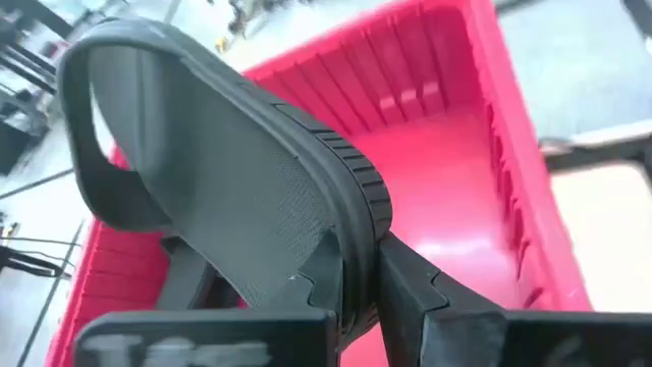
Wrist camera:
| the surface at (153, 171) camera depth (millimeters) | 193 |
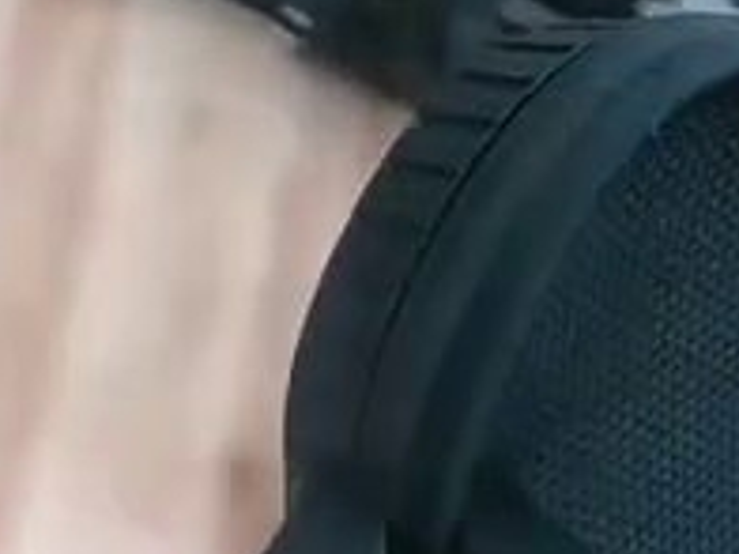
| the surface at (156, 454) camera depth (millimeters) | 543 |
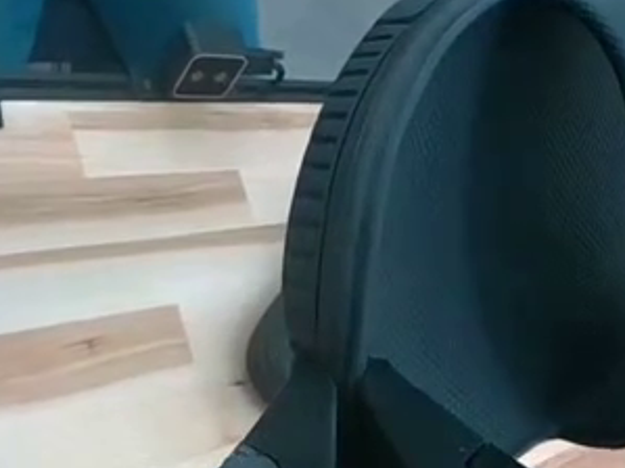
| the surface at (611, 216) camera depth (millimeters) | 149 |
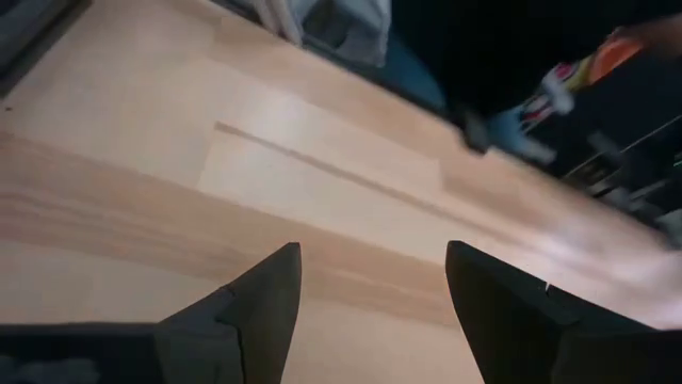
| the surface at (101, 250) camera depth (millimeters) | 119 |
